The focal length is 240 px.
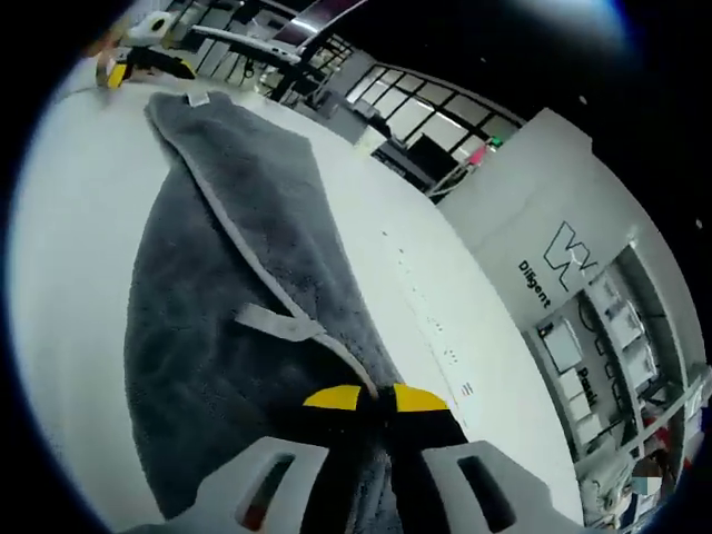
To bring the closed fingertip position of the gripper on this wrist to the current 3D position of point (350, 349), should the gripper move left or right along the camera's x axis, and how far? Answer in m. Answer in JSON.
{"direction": "left", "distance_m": 0.023}

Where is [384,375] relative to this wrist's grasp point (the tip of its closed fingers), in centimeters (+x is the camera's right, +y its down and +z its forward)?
(-0.1, 1.2, 2.3)

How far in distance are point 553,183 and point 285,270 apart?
2.745 m

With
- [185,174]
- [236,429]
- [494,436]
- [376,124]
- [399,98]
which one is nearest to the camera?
[236,429]

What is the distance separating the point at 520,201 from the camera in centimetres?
202.1

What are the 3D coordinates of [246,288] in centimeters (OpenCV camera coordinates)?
(-7.0, 0.7, 12.2)

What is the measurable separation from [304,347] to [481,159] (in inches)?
107.71

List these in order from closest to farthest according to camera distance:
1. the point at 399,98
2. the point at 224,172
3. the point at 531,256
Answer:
1. the point at 224,172
2. the point at 531,256
3. the point at 399,98

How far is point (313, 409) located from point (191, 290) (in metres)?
0.084

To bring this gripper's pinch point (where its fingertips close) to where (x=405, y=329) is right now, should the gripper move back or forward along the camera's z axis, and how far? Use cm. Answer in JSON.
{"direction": "forward", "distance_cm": 9.1}

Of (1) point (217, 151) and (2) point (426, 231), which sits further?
(2) point (426, 231)

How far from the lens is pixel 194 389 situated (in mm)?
70

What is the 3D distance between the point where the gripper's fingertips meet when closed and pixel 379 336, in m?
0.056

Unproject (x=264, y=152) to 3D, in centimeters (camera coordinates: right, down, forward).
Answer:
(-12.3, -14.7, 23.0)

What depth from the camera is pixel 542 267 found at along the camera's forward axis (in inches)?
74.64

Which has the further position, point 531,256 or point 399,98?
point 399,98

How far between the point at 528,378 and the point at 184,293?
2.109 ft

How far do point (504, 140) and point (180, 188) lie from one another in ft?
12.720

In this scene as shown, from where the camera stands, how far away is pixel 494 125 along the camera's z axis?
274.6 centimetres

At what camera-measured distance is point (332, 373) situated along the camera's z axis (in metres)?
0.120

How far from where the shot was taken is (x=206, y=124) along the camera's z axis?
0.179m

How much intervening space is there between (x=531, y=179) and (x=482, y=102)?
210.3 cm

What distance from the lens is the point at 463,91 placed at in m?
3.045

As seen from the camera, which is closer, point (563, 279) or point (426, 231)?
point (426, 231)

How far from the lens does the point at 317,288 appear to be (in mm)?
162

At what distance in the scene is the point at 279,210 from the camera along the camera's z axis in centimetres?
18.4

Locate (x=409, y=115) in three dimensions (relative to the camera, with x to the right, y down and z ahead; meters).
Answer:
(0.844, -3.332, 3.962)
